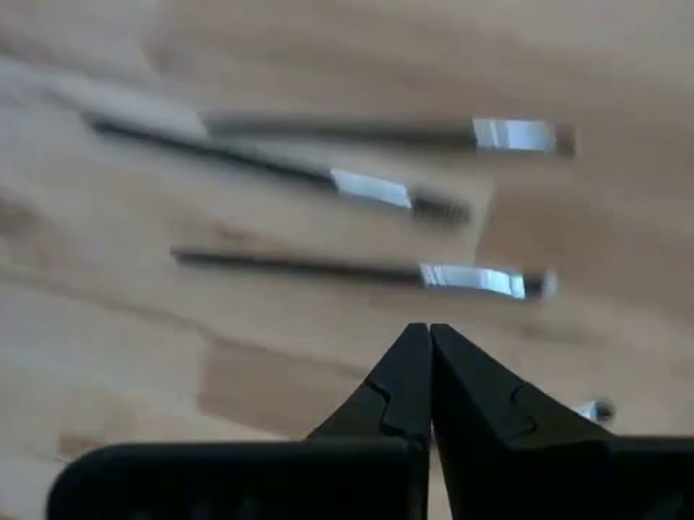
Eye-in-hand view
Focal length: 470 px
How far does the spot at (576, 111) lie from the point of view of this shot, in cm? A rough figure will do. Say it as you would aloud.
Seventeen centimetres
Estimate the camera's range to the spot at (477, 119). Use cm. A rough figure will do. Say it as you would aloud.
Seventeen centimetres
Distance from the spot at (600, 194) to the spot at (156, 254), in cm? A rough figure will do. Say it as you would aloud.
Eighteen centimetres
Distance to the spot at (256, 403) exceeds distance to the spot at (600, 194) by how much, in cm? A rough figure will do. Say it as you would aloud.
Four centimetres
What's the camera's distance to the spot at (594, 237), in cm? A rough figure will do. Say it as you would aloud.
Eighteen centimetres
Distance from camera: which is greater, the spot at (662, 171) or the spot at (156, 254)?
The spot at (156, 254)
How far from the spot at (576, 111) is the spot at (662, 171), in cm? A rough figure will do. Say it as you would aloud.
Four centimetres
